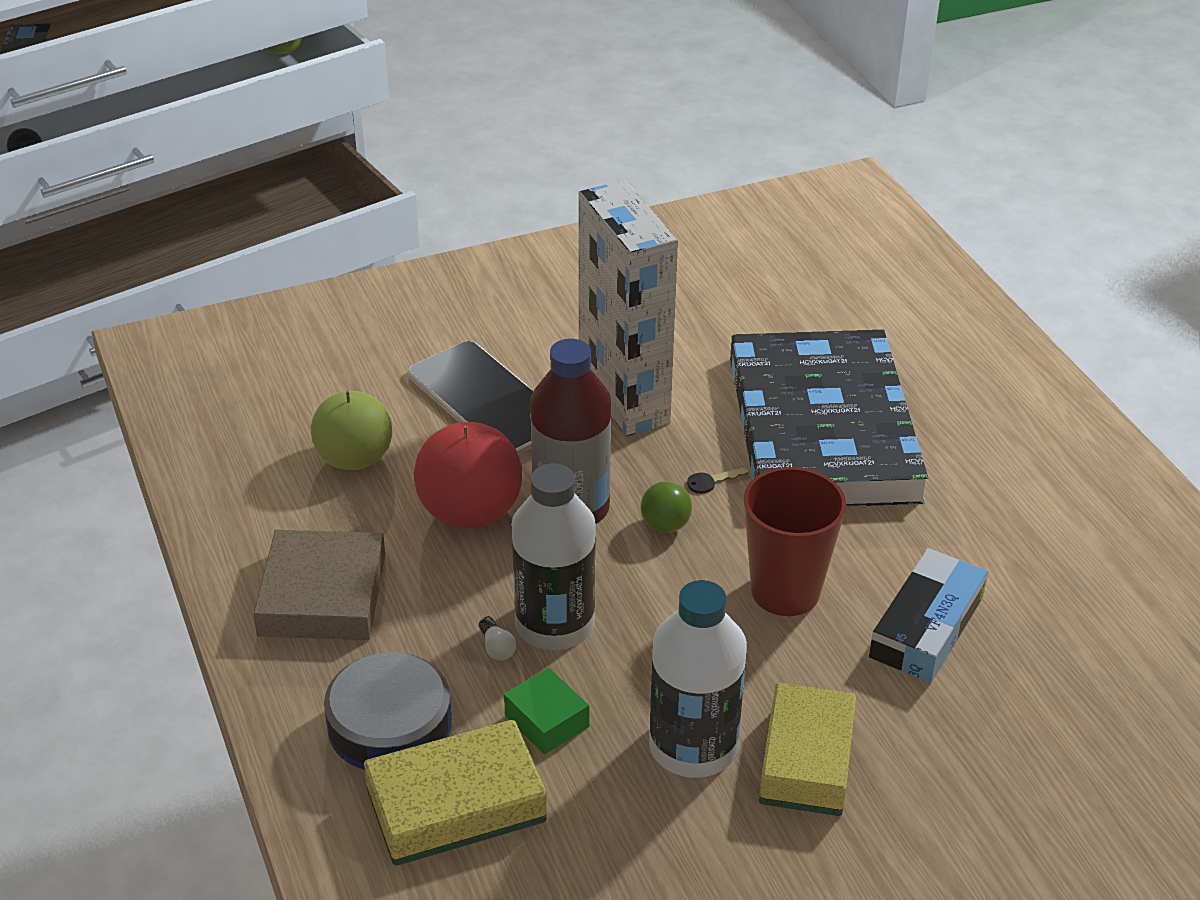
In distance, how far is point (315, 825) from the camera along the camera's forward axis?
119.9 cm

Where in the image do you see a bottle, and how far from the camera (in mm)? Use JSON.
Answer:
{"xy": [574, 423], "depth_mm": 1344}

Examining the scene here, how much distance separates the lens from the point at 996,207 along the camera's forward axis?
2.909 m

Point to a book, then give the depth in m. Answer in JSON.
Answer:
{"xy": [829, 412], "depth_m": 1.481}

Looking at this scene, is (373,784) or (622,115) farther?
(622,115)

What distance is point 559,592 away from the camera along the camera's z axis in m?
1.280

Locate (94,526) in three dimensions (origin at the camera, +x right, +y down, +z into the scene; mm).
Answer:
(-645, 98, 2337)

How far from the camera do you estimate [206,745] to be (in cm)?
206.6

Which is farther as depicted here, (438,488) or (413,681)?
(438,488)

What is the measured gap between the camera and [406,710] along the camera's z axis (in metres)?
1.229

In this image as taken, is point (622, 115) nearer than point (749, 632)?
No

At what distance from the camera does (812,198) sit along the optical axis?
1.768 metres

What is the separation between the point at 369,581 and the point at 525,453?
0.669 ft

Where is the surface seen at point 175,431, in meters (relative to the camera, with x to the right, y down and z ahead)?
(-0.348, -0.015, 1.499)

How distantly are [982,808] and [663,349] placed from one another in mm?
448

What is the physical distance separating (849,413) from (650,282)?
0.205 m

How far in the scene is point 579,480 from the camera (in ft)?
4.529

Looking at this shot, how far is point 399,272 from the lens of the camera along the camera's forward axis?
1671 millimetres

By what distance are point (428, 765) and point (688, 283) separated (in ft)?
2.019
